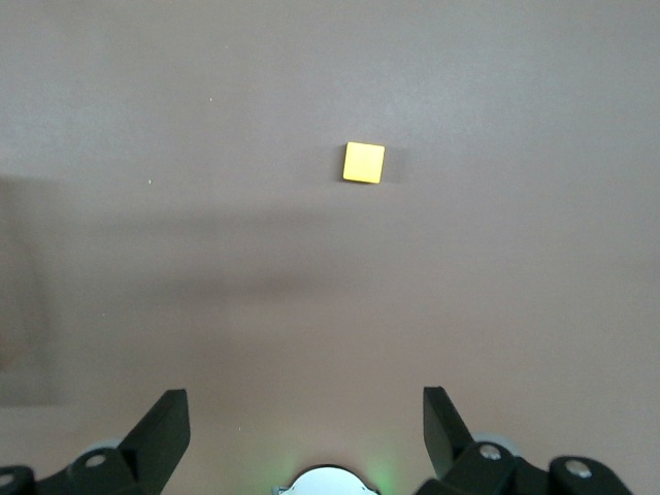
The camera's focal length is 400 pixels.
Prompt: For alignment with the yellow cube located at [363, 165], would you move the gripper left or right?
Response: Right.

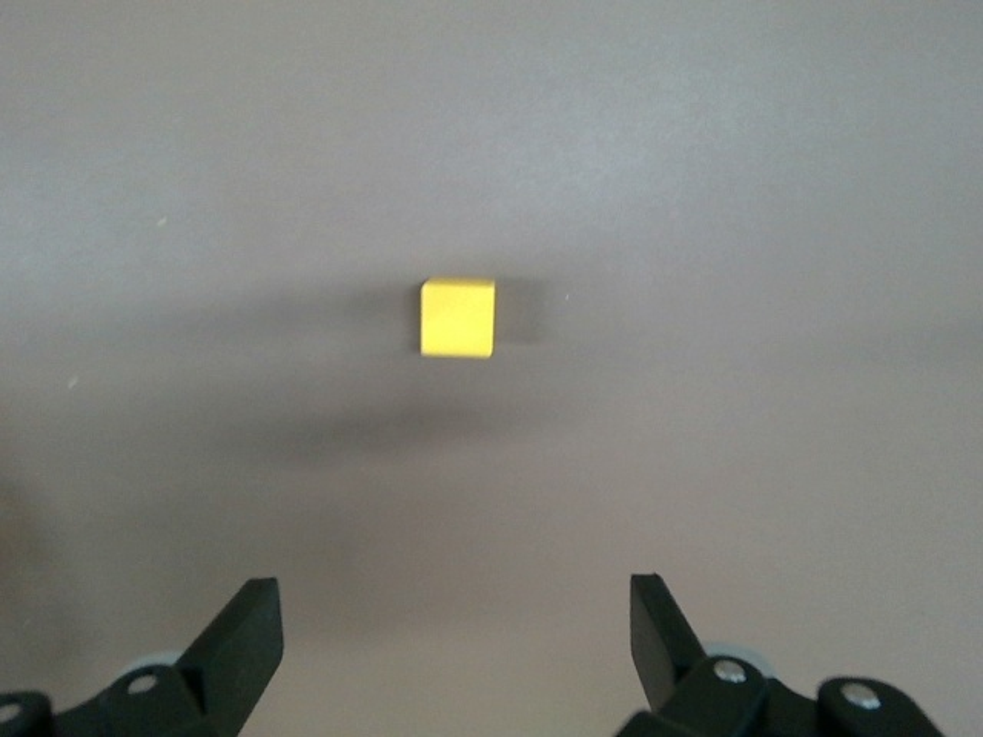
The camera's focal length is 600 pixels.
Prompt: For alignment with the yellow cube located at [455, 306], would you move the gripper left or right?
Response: Left.

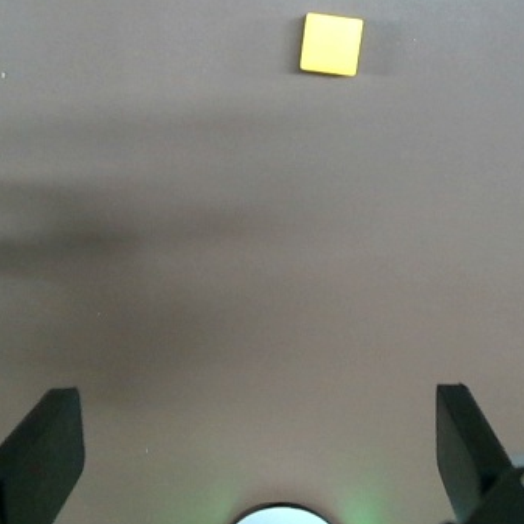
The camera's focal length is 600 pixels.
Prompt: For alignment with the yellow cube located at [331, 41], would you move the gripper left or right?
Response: Right.

